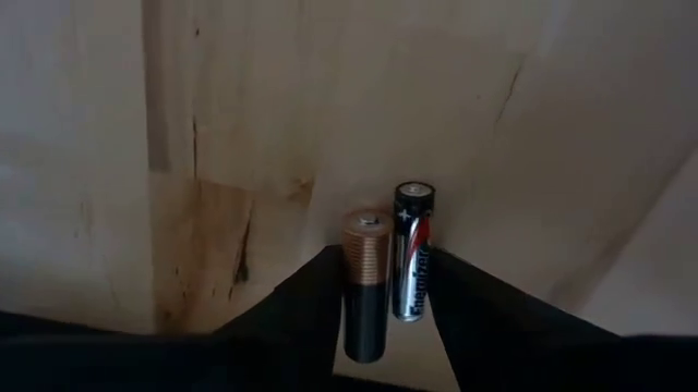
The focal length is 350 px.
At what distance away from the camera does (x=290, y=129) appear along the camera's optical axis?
0.285 ft

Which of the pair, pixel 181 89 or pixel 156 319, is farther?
pixel 156 319

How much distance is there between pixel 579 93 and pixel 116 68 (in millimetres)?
108

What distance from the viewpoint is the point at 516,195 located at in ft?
0.305

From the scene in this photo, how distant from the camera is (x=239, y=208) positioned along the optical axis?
0.097 metres

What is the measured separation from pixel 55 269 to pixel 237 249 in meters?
0.060

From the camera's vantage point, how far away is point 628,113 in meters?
0.083

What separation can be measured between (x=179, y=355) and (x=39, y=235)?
0.336 ft

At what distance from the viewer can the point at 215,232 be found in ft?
0.331

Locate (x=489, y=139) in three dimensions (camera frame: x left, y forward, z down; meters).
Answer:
(-0.034, 0.087, -0.015)

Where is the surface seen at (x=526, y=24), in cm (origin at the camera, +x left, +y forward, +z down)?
(-3.8, 7.5, -3.8)

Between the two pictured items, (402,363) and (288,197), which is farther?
(402,363)

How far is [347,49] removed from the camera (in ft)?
0.258

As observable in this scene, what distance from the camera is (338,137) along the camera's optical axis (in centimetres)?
8.8

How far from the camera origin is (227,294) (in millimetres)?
110

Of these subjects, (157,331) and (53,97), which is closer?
(53,97)

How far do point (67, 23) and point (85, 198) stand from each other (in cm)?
4.5

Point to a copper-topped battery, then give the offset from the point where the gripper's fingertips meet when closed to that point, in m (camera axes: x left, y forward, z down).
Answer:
[366,285], offset (0.006, -0.015, 0.004)
